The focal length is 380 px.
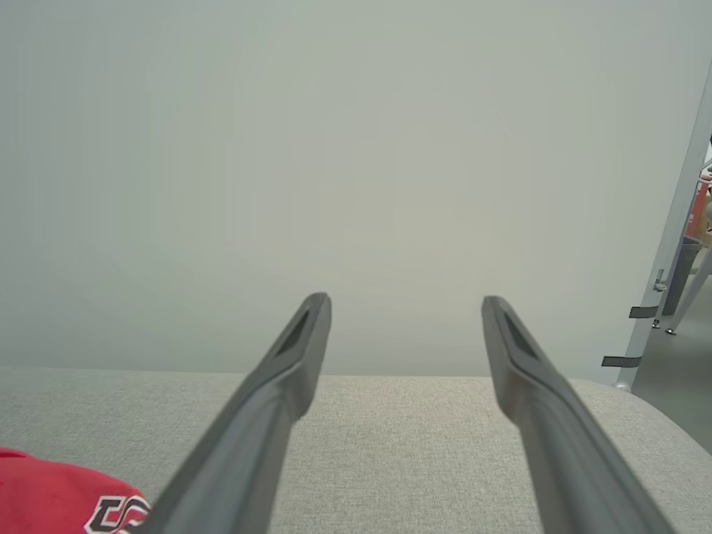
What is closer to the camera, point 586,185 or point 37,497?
point 37,497

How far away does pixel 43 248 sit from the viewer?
63.7 centimetres

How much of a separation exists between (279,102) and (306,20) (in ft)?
0.346

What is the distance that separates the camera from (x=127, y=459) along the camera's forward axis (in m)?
0.307

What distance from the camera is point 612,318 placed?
0.577 metres

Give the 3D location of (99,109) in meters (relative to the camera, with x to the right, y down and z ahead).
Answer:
(-0.356, -0.219, 0.553)

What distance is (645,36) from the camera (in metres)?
0.443

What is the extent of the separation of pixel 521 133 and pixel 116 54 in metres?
0.552

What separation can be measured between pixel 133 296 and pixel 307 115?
408mm

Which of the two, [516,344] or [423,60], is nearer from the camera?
[516,344]

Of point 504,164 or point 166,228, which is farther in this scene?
point 166,228

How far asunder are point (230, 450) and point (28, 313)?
817 millimetres

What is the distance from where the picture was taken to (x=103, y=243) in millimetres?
621

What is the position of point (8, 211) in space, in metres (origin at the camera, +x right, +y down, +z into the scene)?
(-0.540, -0.086, 0.622)

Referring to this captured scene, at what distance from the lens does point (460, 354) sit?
62.0 cm

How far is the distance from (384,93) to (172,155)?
0.311m

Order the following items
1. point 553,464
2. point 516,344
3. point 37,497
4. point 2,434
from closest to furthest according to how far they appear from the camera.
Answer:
point 553,464 → point 516,344 → point 37,497 → point 2,434

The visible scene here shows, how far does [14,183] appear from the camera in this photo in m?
0.605

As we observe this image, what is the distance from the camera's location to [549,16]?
17.72 inches

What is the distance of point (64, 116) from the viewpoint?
562 mm

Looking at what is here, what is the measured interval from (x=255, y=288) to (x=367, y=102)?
32.6 centimetres

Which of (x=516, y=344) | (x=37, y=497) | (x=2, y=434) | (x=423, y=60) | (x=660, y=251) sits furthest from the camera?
(x=660, y=251)

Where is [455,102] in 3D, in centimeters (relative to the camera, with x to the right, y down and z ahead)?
(13.1, -21.8, 49.6)
